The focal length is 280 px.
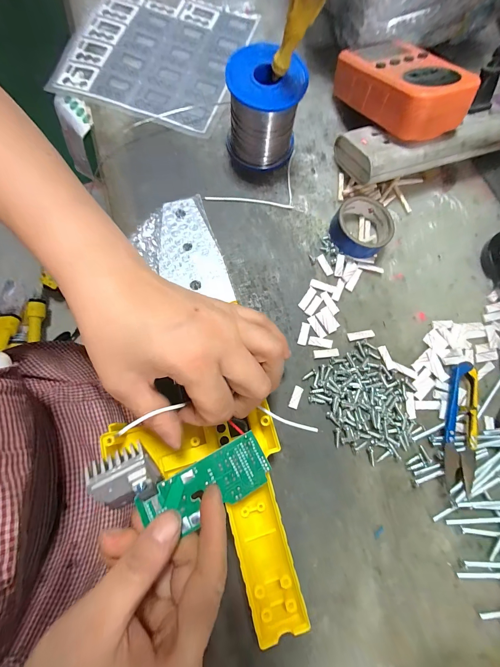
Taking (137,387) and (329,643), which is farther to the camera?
(329,643)

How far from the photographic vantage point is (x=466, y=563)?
0.205 m

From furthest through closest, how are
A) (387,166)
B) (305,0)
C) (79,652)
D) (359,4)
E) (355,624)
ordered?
(359,4), (387,166), (355,624), (305,0), (79,652)

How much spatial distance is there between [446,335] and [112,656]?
0.967 ft

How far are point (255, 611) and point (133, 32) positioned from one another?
0.527 m

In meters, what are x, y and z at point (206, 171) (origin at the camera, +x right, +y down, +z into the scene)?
(-0.042, -0.157, 0.271)

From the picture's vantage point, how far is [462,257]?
10.40 inches

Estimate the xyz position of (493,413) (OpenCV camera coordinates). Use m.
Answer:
(0.201, 0.066, 0.231)

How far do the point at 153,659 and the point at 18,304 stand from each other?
1189mm

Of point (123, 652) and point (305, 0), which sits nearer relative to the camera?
point (123, 652)

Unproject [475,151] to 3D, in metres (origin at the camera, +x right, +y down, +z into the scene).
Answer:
(0.206, -0.167, 0.256)

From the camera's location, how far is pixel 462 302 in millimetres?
253

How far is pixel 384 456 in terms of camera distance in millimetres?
219

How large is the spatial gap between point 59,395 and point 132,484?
21.7 cm

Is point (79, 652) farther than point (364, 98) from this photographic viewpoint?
No

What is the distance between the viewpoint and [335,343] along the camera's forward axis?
0.239 meters

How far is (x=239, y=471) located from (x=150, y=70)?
0.396 metres

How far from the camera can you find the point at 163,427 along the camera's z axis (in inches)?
6.72

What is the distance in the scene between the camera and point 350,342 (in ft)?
0.788

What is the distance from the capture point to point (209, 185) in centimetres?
26.7

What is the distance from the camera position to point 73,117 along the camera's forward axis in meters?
0.288

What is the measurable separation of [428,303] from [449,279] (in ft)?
0.105

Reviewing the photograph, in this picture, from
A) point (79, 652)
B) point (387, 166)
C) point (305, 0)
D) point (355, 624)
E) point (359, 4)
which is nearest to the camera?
point (79, 652)
